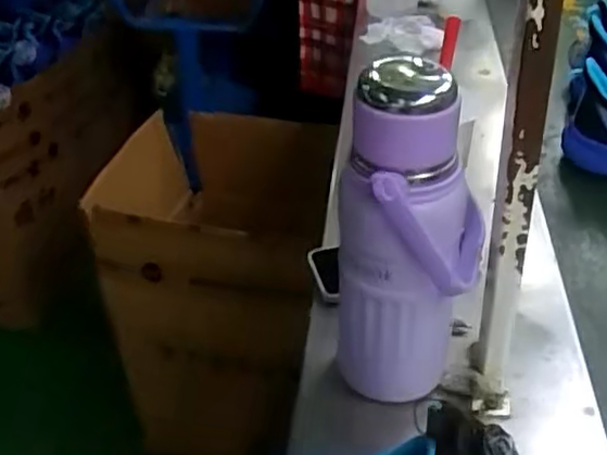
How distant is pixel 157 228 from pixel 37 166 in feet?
2.328

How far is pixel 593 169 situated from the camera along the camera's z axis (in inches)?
34.93

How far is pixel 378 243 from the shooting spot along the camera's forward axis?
0.479 meters

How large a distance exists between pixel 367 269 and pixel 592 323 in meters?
0.297

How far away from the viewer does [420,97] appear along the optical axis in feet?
1.429

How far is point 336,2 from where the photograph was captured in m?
1.575

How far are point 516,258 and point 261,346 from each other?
76.6 centimetres

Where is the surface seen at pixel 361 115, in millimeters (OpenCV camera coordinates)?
(36, -69, 456)

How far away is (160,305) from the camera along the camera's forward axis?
1226 millimetres

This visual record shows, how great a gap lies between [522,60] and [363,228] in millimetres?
146

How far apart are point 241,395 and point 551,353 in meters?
0.746

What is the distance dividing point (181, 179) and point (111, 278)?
388 mm

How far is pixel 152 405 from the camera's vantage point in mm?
1349

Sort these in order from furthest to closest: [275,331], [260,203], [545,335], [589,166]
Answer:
[260,203], [275,331], [589,166], [545,335]

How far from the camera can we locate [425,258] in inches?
18.64

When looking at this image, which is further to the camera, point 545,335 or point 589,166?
point 589,166

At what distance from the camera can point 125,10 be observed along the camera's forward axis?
6.425ft

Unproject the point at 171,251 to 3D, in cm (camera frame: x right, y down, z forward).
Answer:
(-19.8, 3.7, 115.8)

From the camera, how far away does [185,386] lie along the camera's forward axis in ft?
4.263

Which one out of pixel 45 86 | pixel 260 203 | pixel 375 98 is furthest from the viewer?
pixel 45 86

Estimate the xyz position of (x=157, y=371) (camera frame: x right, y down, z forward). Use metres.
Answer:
(-0.245, 0.248, 1.307)

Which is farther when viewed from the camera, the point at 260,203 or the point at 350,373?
the point at 260,203
